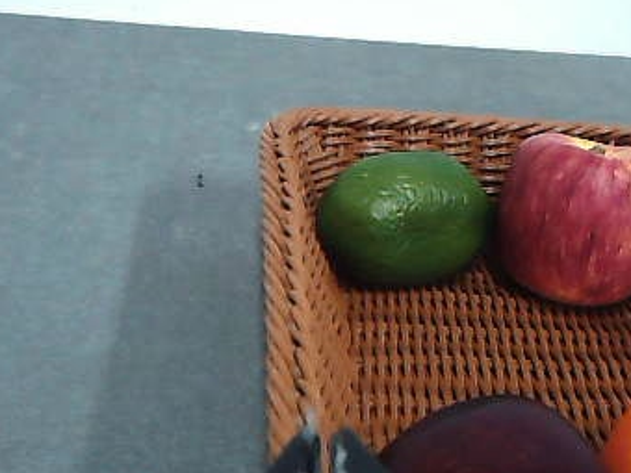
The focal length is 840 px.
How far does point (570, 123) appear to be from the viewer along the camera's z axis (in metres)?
0.418

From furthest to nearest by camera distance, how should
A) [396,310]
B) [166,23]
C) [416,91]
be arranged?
[166,23], [416,91], [396,310]

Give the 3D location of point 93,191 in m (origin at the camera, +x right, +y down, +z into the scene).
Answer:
(-0.118, -0.024, 0.451)

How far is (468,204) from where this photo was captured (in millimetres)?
354

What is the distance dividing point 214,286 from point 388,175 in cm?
9.6

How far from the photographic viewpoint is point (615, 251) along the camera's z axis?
0.335m

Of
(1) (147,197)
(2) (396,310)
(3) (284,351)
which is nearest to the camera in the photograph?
(3) (284,351)

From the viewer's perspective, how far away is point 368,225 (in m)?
0.340

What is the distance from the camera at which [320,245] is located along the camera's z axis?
0.353 meters

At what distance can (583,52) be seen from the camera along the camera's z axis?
754 millimetres

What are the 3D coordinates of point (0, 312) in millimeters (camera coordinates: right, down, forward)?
(-130, 32, 352)

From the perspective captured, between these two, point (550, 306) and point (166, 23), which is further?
point (166, 23)

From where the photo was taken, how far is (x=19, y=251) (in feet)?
1.294

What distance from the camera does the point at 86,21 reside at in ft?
2.334

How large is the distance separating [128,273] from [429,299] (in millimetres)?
137

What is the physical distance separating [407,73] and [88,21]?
10.64 inches

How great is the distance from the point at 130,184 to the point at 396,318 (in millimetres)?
184

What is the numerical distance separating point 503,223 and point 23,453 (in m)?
0.209

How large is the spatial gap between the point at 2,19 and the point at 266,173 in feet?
1.459

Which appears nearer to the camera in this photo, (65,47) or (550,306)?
(550,306)

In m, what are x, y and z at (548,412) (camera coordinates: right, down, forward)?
(0.062, 0.047, 0.222)

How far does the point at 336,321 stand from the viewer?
1.072ft

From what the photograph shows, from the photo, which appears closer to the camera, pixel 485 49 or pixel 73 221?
pixel 73 221
